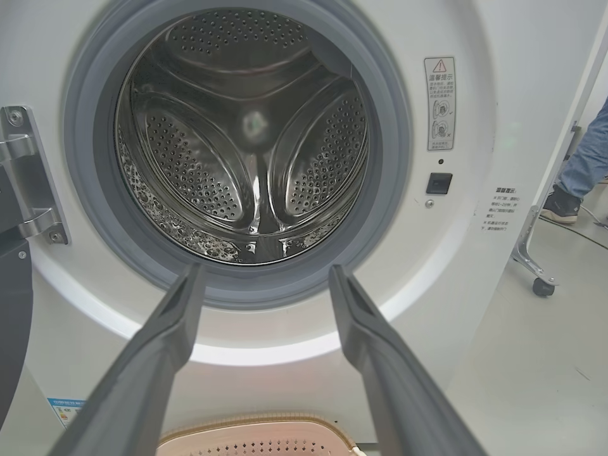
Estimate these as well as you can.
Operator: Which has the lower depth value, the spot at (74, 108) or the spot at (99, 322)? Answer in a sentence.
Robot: In the comparison between the spot at (74, 108) and the spot at (99, 322), the closer to the camera is the spot at (74, 108).
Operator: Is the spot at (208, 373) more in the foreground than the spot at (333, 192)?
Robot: Yes.
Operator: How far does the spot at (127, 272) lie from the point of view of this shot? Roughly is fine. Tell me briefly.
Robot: The spot at (127, 272) is at a depth of 343 mm.
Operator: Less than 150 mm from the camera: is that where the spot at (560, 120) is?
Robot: No.
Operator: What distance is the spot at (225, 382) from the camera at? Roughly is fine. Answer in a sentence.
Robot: The camera's distance to the spot at (225, 382) comes out to 406 mm.
